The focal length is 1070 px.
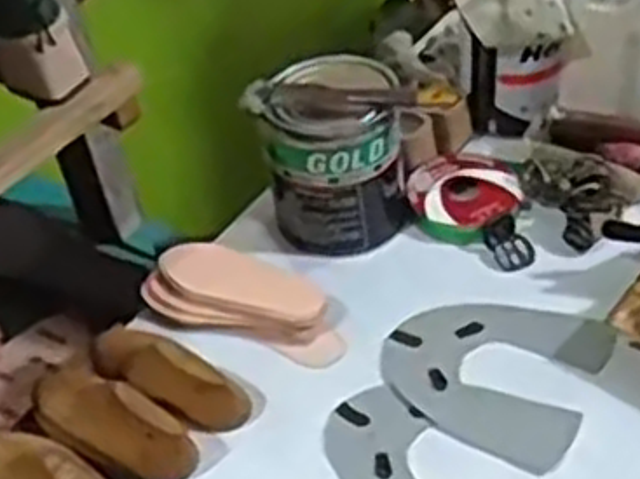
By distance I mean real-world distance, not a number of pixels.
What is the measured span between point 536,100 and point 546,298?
21.7 centimetres

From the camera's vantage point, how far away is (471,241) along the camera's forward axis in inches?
36.20

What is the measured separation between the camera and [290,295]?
2.862 feet

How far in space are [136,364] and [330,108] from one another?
0.796ft

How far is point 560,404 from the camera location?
78.9 centimetres

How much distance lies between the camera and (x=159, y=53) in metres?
1.633

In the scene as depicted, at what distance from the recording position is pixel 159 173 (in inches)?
63.96

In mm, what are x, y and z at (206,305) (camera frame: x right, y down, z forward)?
(-83, 53, 875)

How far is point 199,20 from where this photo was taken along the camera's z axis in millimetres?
1771

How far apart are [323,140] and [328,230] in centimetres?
8.8

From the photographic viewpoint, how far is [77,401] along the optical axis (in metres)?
0.789

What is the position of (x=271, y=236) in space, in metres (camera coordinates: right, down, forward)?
(-0.037, -0.002, 0.958)

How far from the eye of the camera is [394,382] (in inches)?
32.31

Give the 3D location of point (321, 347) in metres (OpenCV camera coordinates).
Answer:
(0.003, 0.084, 0.847)

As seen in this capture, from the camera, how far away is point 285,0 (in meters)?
1.830

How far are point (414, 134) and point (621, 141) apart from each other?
18.7cm

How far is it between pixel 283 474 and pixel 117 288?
1.332 feet

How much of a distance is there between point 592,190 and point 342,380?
0.273 meters
